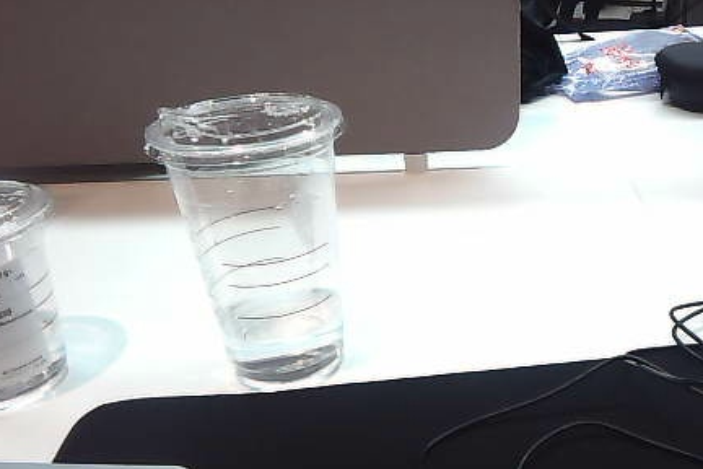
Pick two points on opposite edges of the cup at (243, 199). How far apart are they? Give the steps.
True span ≈ 15.5 cm
Edges: (243, 97), (245, 383)
Apparent span = √((245 − 243)² + (383 − 97)²) = 286 px
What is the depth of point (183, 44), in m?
0.67
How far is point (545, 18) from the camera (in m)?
0.94
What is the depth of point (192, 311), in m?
0.49
